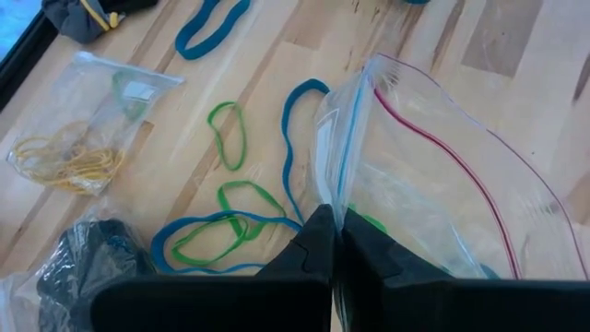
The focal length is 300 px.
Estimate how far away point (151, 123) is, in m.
0.32
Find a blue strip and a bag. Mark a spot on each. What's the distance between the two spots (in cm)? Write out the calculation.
Blue strip: pixel (191, 53), depth ≈ 33.5 cm
Bag: pixel (72, 143), depth ≈ 34.0 cm
Offset in the image plane ≈ 17.2 cm
Depth offset = 34.0 - 33.5 = 0.5 cm
Straight-line distance = √(offset in the image plane² + depth offset²) = √(17.2² + 0.5²) = 17.2 cm
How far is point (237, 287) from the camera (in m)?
0.04
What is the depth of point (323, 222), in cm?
8.8
